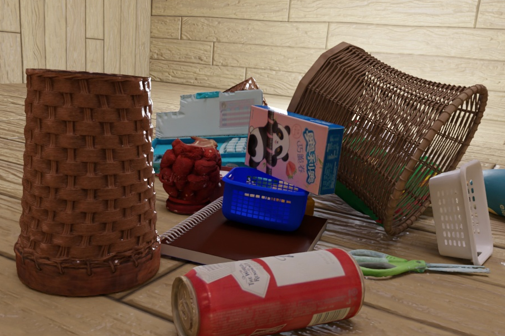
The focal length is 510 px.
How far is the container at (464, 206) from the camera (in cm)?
66.8
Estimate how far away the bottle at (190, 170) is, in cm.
78.0
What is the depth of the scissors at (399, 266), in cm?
61.0
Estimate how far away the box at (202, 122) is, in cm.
98.7
